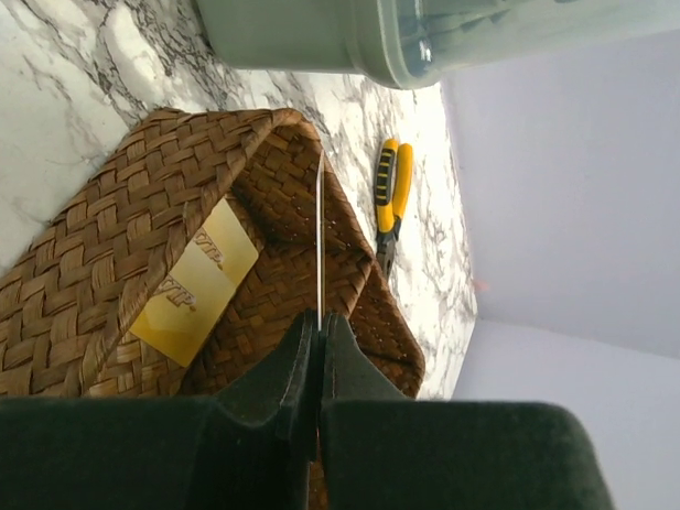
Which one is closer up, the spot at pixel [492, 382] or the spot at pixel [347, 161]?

the spot at pixel [347, 161]

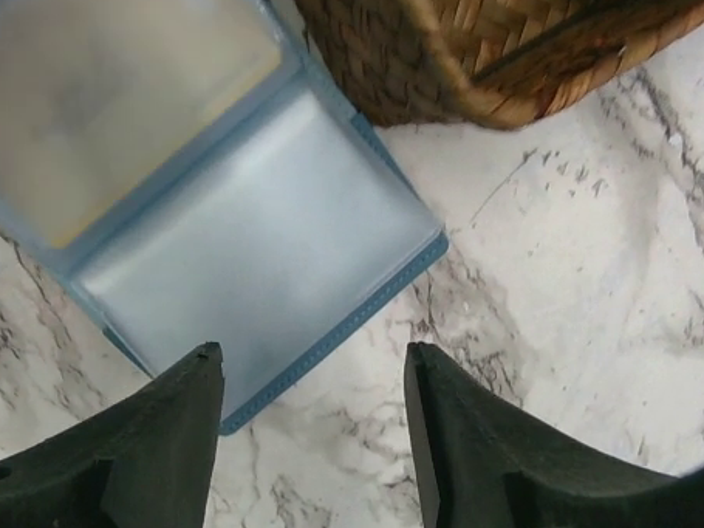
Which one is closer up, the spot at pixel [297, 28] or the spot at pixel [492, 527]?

the spot at pixel [492, 527]

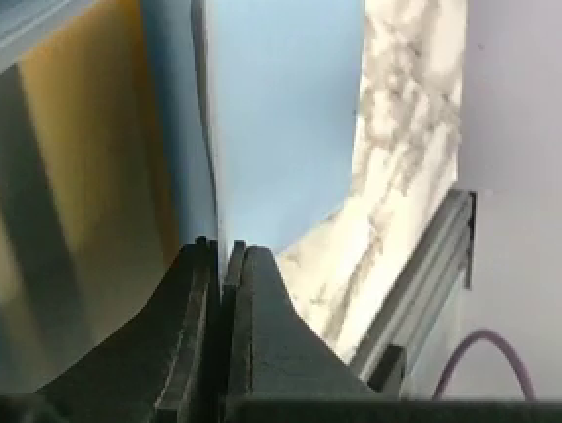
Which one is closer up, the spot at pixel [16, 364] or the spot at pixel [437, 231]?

the spot at pixel [16, 364]

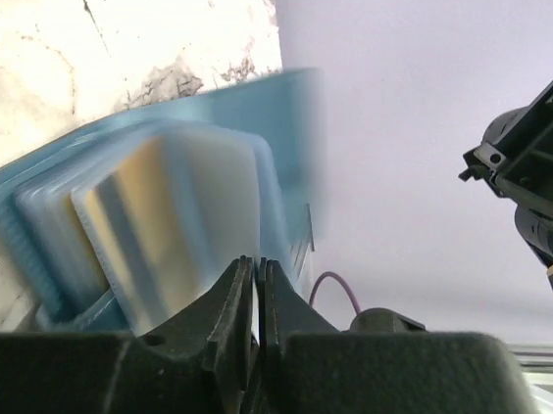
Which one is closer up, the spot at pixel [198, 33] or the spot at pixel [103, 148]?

the spot at pixel [103, 148]

